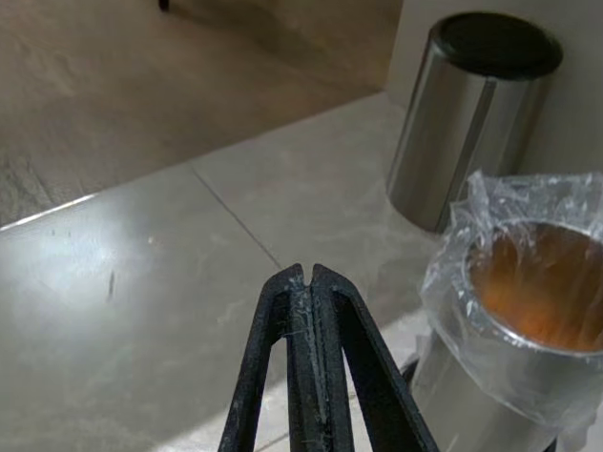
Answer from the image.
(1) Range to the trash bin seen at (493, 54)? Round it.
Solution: Around 93 centimeters
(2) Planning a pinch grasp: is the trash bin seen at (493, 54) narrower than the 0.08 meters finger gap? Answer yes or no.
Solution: No
